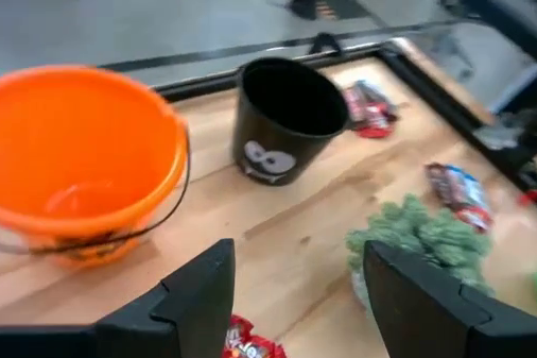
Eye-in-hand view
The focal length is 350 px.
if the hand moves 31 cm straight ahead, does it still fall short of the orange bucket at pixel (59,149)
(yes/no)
no

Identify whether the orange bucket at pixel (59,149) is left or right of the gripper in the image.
left

